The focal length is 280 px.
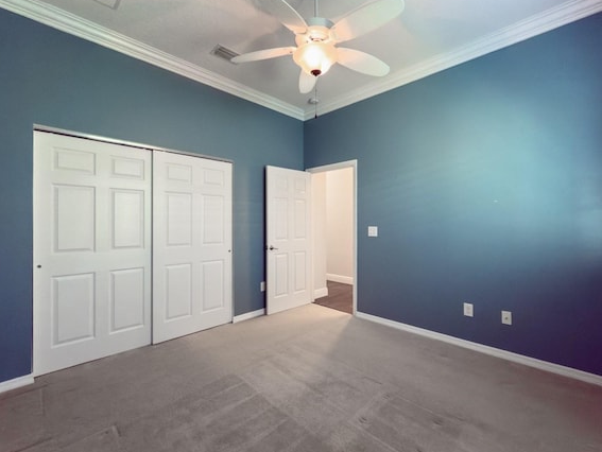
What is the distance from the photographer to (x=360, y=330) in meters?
3.10

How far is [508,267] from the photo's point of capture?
242 centimetres

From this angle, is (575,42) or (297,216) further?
(297,216)

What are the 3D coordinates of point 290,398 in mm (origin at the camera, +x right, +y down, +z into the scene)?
(-70, 1184, 1915)

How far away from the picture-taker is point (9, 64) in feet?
6.66

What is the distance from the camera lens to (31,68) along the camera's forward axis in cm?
211

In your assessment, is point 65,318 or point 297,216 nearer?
point 65,318

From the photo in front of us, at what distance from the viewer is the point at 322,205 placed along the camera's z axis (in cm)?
458

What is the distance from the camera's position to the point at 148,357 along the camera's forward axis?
2.51m

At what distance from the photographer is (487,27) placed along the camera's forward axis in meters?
2.29

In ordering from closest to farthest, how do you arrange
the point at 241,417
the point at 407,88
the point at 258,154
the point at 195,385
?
the point at 241,417 < the point at 195,385 < the point at 407,88 < the point at 258,154

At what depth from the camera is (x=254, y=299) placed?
141 inches

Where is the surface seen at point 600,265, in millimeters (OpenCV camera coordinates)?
(2225, 295, 2019)

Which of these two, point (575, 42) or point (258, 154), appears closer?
point (575, 42)

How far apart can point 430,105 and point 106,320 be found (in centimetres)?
378

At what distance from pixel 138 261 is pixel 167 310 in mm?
588

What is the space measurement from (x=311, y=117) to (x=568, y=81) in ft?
9.11

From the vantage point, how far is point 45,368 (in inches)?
87.2

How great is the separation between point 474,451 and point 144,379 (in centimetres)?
223

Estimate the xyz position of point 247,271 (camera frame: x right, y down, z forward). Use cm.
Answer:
(-67, 57, 352)

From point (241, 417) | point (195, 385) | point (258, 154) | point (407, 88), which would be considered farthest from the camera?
point (258, 154)

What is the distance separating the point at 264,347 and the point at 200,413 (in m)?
0.95

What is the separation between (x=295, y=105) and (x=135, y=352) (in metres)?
3.46
